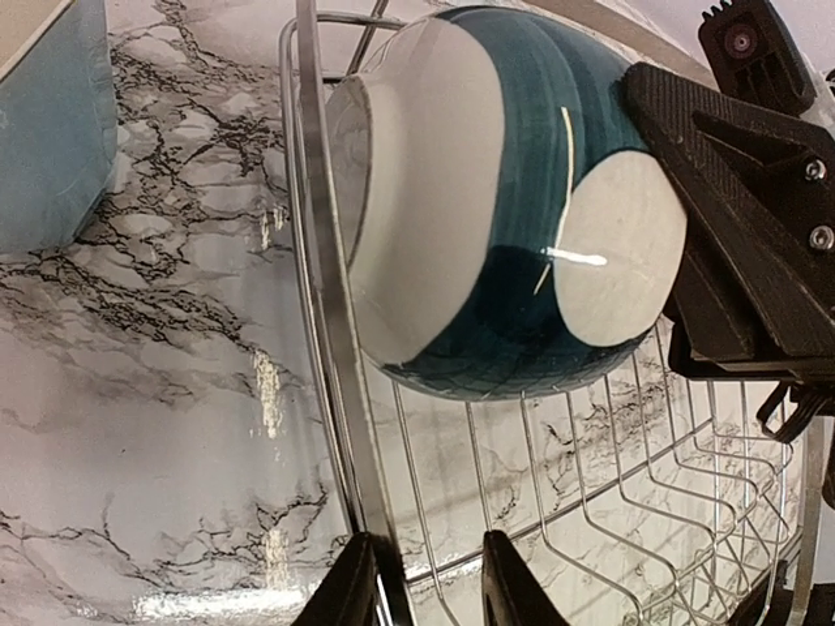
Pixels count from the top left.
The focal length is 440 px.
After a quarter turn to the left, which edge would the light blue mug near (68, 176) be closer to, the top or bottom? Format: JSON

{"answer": "bottom"}

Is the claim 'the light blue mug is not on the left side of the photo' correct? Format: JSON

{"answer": "no"}

